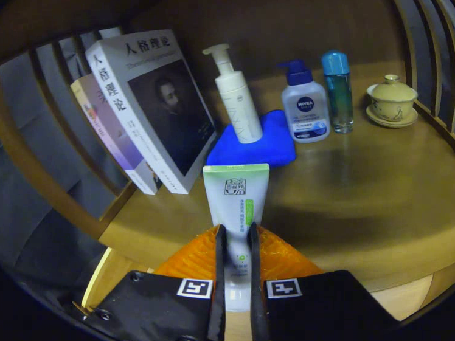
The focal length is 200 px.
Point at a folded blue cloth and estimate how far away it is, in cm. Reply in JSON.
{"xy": [267, 147], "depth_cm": 27.7}
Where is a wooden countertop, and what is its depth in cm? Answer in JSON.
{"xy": [382, 206], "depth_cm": 15.8}
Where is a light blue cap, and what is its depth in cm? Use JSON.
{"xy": [335, 64], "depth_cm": 21.7}
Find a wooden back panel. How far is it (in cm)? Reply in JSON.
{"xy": [286, 7], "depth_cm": 24.9}
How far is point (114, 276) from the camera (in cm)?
18.9
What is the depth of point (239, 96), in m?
0.28
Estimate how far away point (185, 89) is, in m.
0.30
